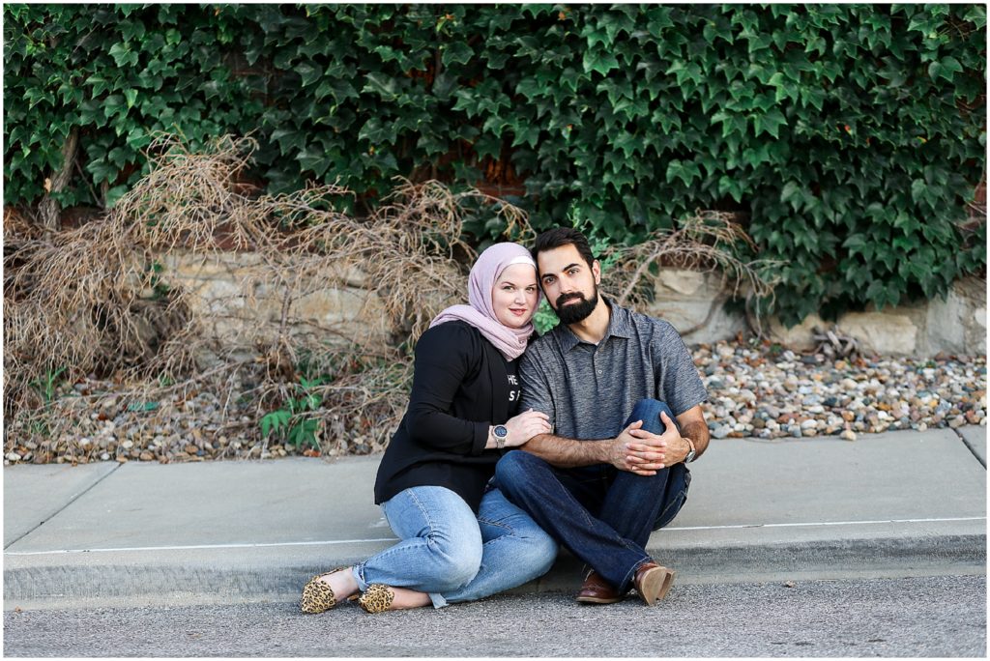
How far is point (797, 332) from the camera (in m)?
6.645
